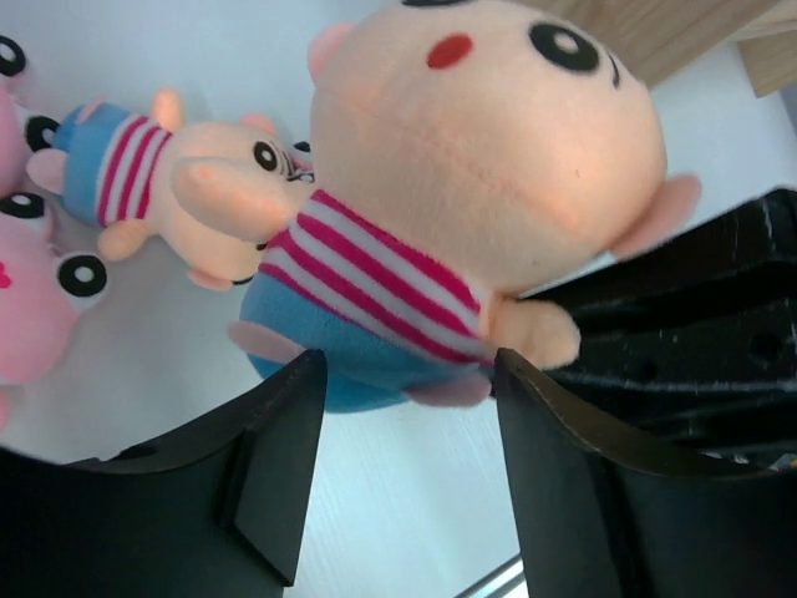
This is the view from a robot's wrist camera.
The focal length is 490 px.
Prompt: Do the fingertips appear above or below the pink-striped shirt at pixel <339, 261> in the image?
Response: Below

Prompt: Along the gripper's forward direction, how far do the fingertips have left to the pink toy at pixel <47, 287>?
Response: 12 cm

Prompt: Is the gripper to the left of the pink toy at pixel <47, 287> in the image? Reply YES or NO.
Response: NO

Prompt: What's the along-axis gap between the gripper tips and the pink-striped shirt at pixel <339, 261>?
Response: 2 cm

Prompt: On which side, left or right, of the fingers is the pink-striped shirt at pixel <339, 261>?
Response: Left

